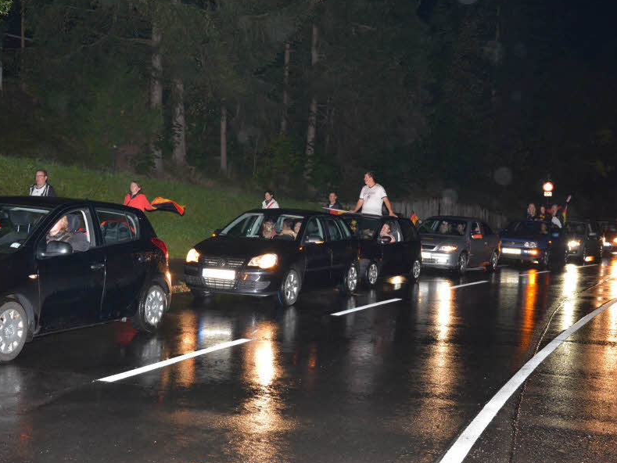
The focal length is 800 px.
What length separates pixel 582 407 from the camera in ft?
21.9

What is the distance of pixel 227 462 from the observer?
5.02 meters

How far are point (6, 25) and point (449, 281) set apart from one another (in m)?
30.6

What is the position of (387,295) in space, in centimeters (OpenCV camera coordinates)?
(146, 118, 1481)

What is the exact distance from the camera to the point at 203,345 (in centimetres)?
906

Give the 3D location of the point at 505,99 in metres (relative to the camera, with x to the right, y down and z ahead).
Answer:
(18.03, -12.05, 73.00)

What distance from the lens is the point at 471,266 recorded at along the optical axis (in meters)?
20.6

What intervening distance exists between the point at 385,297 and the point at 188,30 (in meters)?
18.6

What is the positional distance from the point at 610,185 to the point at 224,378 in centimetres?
7341

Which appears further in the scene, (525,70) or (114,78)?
(525,70)

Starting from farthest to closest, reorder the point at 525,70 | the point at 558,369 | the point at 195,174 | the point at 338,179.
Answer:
the point at 525,70 > the point at 338,179 > the point at 195,174 > the point at 558,369

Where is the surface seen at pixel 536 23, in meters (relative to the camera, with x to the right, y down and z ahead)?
(22.08, -20.14, 77.39)

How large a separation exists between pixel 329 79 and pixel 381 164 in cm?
809

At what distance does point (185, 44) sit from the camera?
30.1 meters

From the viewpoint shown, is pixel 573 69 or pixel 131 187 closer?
pixel 131 187

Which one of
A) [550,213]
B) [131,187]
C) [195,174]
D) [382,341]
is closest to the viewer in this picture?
[382,341]

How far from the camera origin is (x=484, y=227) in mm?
21524

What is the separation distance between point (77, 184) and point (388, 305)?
1341 centimetres

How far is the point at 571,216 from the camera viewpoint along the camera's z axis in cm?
6767

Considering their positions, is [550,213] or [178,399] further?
[550,213]

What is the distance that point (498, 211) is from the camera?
60.7 meters

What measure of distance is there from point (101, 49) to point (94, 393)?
28996 mm

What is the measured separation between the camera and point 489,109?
6879 cm
